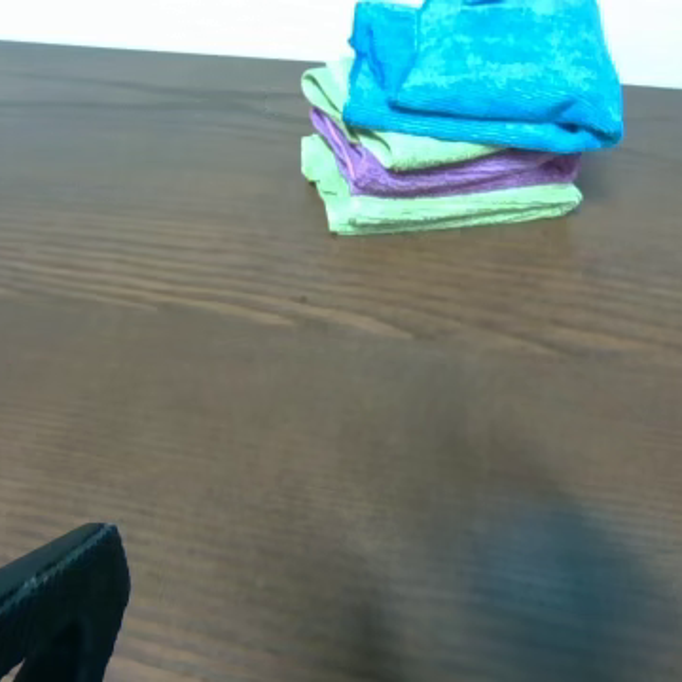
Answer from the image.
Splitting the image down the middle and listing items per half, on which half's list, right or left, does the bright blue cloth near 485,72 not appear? left
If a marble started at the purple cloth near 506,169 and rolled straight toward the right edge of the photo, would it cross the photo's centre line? no
